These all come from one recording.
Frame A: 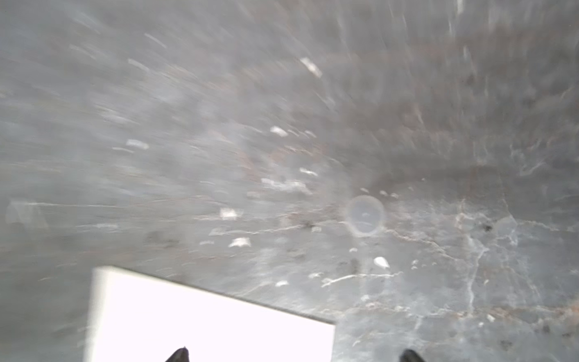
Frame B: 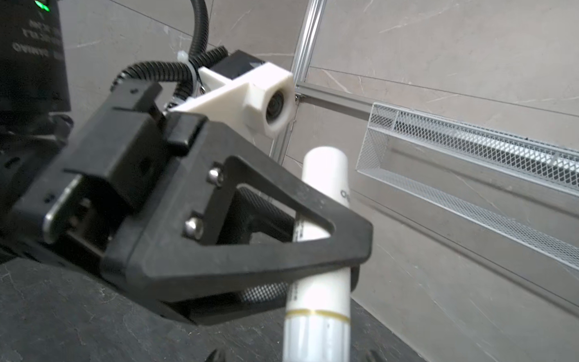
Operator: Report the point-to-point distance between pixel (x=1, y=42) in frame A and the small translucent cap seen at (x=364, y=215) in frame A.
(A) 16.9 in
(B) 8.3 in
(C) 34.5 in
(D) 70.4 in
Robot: A
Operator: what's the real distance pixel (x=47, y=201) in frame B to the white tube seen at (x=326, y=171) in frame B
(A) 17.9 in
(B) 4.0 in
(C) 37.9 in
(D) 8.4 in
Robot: B
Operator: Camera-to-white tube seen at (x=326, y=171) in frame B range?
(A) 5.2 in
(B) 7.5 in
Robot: A
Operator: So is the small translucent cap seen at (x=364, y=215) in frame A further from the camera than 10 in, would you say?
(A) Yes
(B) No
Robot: B
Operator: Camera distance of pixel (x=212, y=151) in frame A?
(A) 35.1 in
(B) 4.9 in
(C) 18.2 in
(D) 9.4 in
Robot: D
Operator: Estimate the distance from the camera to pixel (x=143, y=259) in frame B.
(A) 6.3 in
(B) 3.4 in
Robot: B
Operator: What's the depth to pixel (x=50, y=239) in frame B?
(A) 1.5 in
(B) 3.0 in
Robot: B
